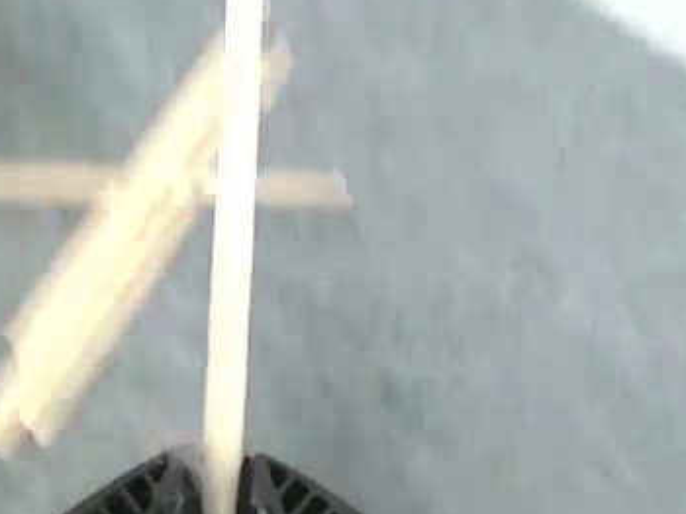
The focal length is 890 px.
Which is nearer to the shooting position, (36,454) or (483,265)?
(36,454)

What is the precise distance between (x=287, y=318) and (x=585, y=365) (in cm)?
14.4

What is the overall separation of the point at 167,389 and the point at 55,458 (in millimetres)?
46

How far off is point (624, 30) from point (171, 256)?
0.29 meters

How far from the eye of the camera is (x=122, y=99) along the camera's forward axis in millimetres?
345

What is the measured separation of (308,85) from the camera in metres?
0.39

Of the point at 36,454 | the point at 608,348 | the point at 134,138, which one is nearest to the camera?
the point at 36,454

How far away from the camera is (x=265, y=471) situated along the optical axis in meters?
0.12

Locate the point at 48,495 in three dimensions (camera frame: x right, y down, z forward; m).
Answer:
(-0.092, 0.075, 0.268)

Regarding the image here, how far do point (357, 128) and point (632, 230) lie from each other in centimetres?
15.2

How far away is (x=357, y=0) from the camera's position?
1.412 feet

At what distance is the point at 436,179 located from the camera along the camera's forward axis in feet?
1.33

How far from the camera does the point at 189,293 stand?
0.32m

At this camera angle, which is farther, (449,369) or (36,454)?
(449,369)

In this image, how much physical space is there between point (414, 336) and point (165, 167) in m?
0.12

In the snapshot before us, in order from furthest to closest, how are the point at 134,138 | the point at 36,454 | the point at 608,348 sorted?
the point at 608,348 → the point at 134,138 → the point at 36,454

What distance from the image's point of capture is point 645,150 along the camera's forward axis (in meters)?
0.48

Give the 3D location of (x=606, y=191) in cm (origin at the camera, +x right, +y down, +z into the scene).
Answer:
(12.9, -3.1, 45.6)

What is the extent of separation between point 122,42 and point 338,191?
10.5 centimetres

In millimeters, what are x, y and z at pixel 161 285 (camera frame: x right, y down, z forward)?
(-66, 10, 319)

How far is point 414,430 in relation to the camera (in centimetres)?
34.5

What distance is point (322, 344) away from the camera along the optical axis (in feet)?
1.12
